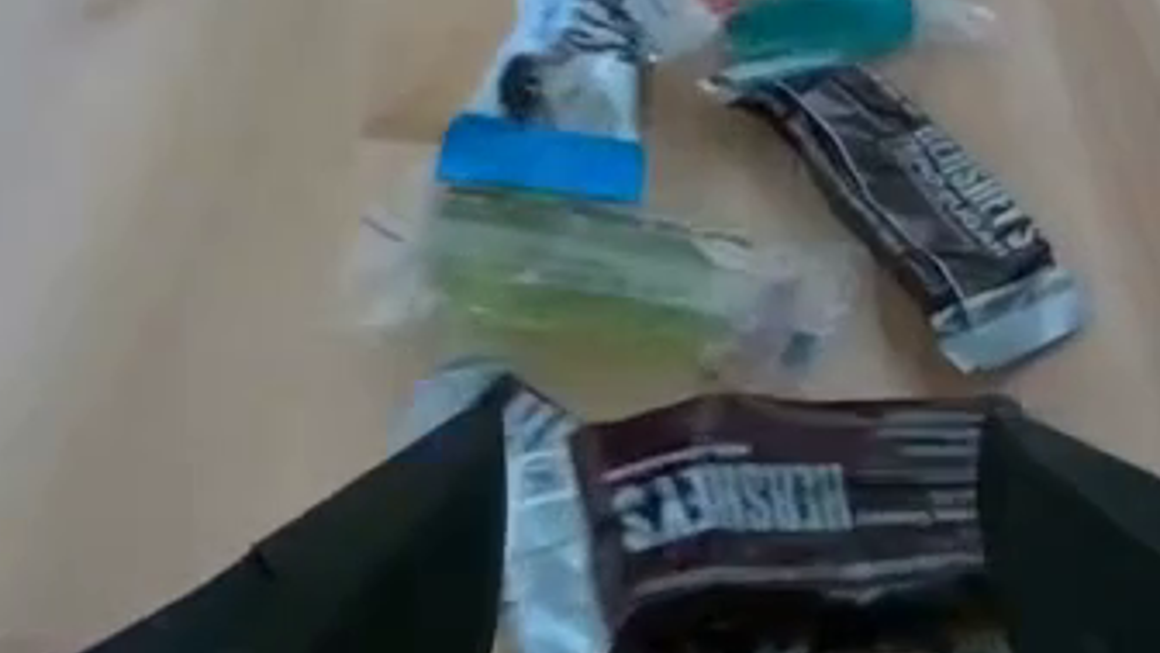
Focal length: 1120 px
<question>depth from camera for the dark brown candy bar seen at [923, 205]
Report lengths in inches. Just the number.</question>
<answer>7.3</answer>
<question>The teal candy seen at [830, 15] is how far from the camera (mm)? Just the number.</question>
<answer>218</answer>
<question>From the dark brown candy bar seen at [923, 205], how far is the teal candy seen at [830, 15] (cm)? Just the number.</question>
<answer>5.2</answer>
